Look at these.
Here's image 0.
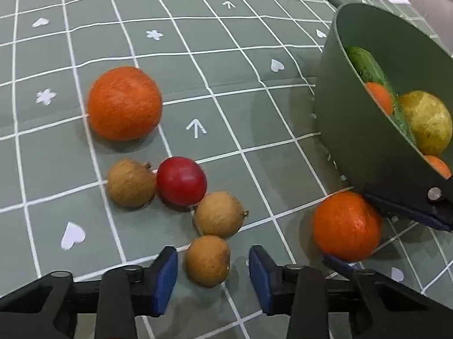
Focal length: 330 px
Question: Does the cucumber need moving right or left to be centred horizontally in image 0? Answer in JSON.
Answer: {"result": "left"}

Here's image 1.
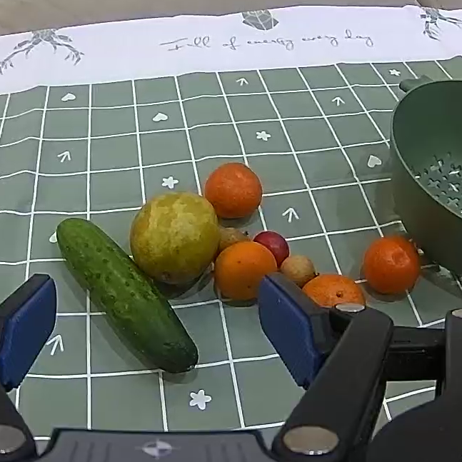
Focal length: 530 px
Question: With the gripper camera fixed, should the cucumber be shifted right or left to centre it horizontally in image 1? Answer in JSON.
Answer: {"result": "right"}

